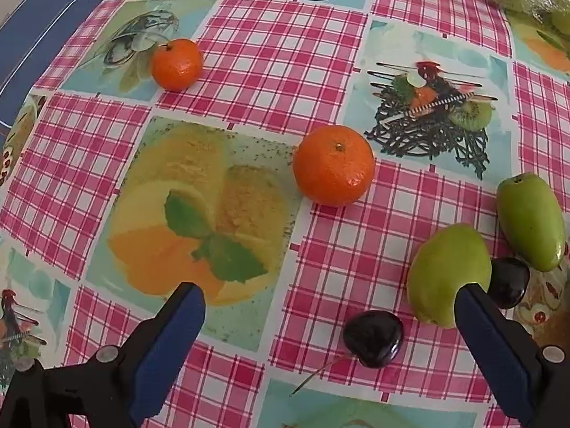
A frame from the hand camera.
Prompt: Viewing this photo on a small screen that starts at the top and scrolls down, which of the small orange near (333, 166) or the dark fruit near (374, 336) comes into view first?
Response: The small orange

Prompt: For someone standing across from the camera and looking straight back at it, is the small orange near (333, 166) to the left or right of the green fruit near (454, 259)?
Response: Right

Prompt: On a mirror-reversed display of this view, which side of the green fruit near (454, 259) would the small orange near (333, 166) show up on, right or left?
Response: Right

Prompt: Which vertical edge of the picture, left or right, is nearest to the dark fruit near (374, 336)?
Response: Right

